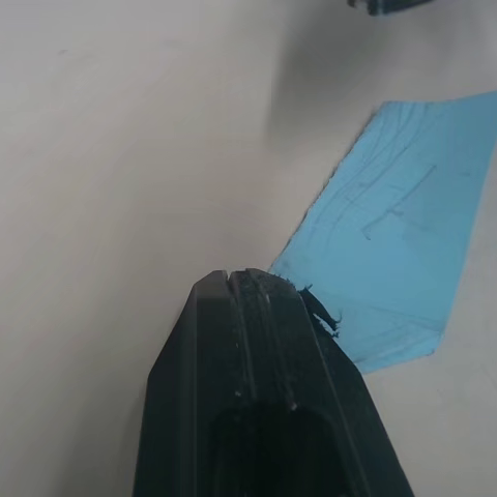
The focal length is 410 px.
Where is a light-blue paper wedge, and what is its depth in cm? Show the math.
Pixel: (381, 242)
Edges: (318, 198), (468, 240)
Apparent size = √((468 − 318)² + (240 − 198)²) = 156 px
Physical size ≈ 3.8 cm
Depth = focal length × physical size / apparent size = 410 × 3.8 / 156 = 10.0 cm
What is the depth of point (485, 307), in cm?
9.4
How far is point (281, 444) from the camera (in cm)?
5.6
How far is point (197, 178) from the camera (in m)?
0.120
